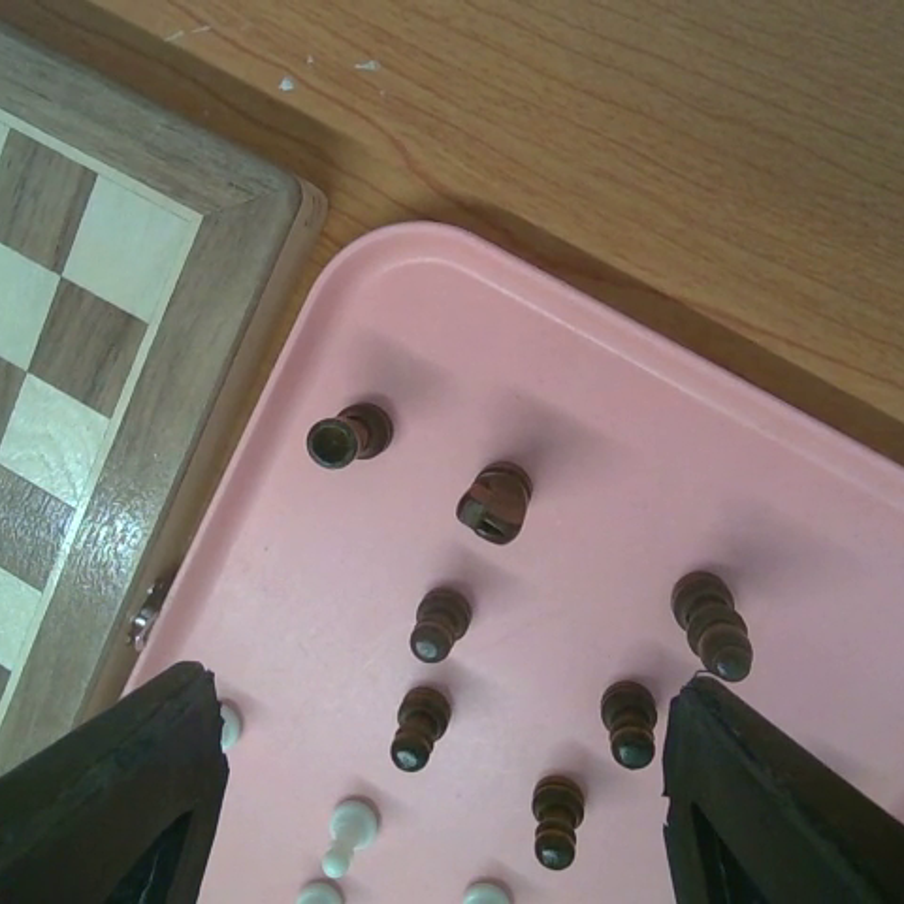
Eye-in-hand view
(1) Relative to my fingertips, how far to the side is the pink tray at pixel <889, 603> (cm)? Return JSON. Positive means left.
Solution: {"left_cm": -12.0}
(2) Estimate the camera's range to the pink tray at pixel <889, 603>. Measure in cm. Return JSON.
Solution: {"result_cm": 20.0}
